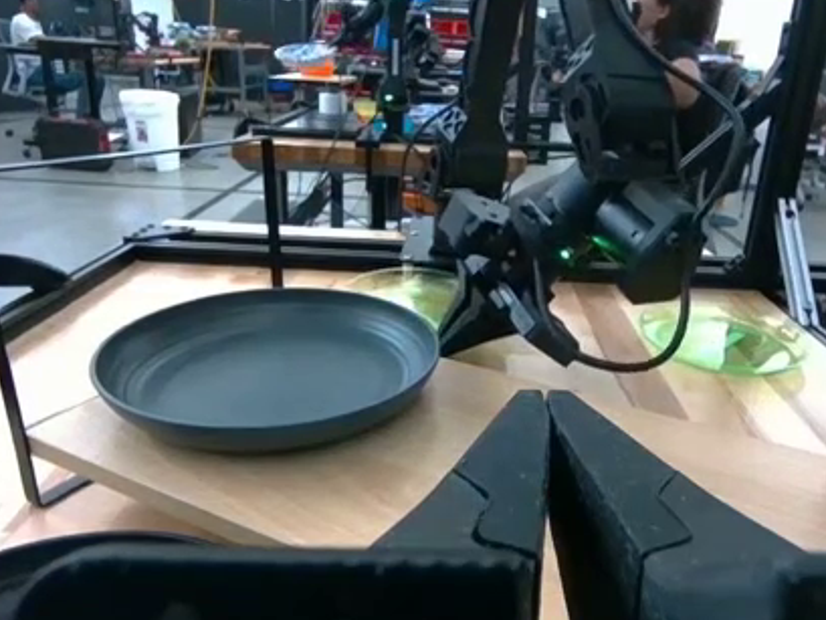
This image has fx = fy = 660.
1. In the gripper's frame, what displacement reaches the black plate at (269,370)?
Left 15.5 centimeters, down 12.8 centimeters, forward 28.8 centimeters
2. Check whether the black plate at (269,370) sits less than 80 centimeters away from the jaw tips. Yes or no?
Yes
